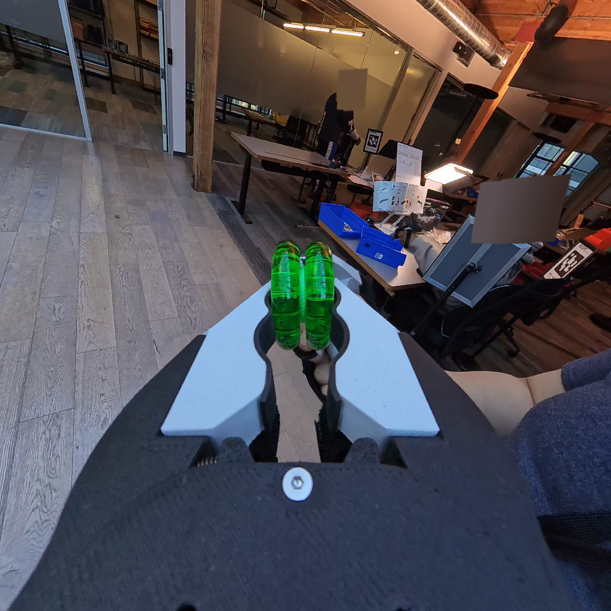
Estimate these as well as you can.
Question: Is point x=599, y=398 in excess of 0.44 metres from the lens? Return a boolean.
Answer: false

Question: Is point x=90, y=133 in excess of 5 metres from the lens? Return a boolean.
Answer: false

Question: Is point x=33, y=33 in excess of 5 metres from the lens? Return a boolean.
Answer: false

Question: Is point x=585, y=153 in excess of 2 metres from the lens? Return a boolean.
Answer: true

